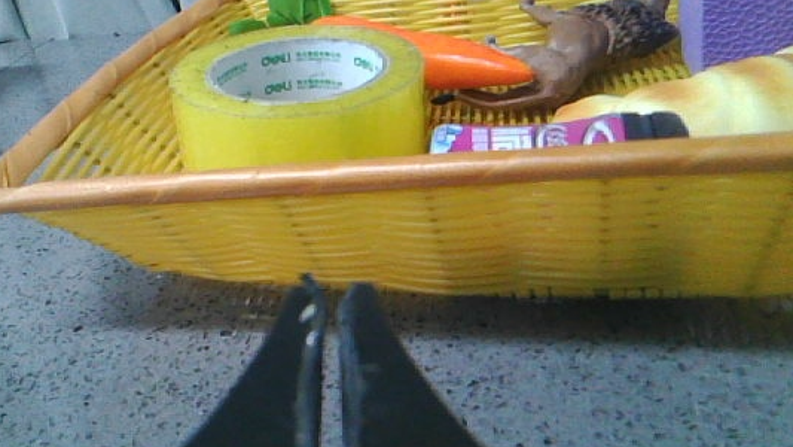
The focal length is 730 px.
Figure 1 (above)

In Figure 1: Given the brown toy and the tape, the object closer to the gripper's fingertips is the tape.
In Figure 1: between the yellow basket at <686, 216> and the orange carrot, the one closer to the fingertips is the yellow basket.
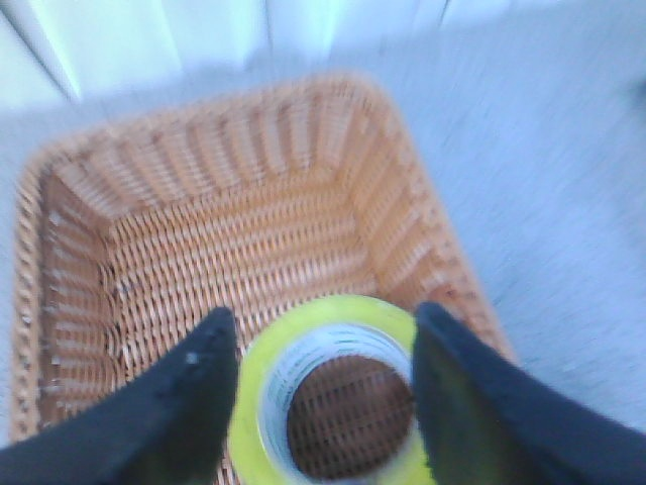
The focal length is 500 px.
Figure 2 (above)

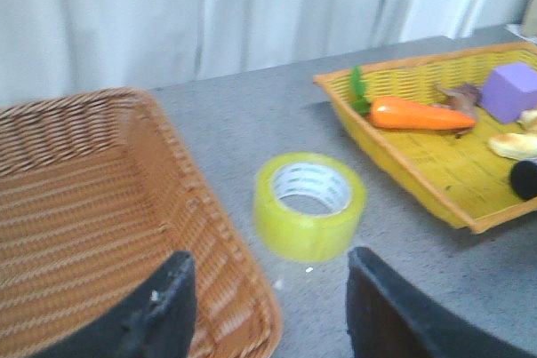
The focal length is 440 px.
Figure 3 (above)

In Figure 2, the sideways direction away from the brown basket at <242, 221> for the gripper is right.
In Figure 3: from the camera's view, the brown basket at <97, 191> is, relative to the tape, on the left.
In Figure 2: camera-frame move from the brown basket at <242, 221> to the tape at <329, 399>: 0.060 meters right, 0.102 meters down and 0.062 meters back
